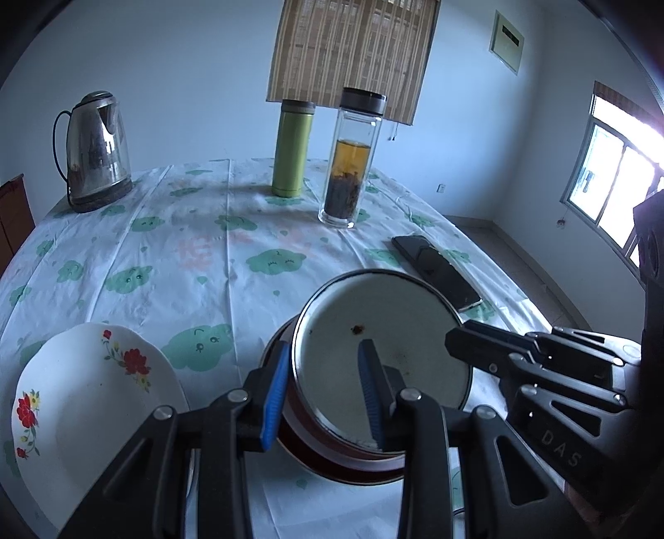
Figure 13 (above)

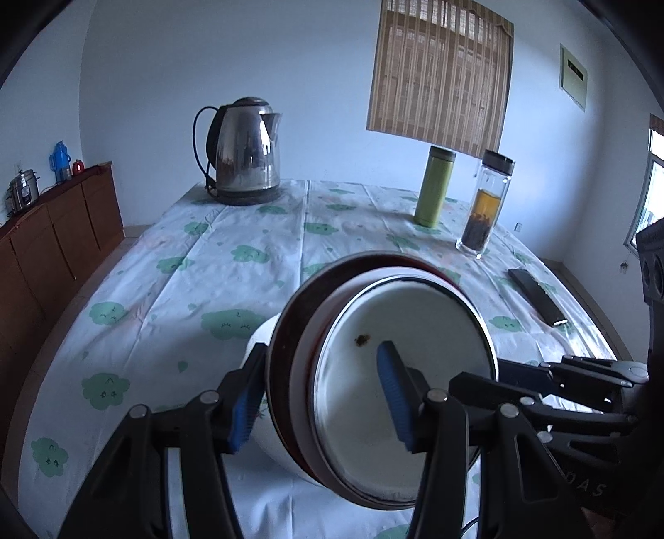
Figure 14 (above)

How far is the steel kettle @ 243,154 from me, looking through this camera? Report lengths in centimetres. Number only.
48.5

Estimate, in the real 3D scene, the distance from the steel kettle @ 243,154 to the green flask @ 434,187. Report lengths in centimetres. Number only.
42.4

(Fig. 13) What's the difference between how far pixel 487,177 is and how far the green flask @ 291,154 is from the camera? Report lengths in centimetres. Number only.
187.0

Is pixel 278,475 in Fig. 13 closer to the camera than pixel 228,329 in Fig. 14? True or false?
True

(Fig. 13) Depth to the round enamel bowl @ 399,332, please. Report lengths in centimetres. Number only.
16.4

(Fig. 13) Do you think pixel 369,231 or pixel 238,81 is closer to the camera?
pixel 369,231

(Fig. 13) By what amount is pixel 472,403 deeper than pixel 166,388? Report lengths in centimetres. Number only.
6.6

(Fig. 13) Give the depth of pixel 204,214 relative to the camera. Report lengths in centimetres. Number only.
36.3

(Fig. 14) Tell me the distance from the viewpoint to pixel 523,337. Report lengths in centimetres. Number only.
28.1

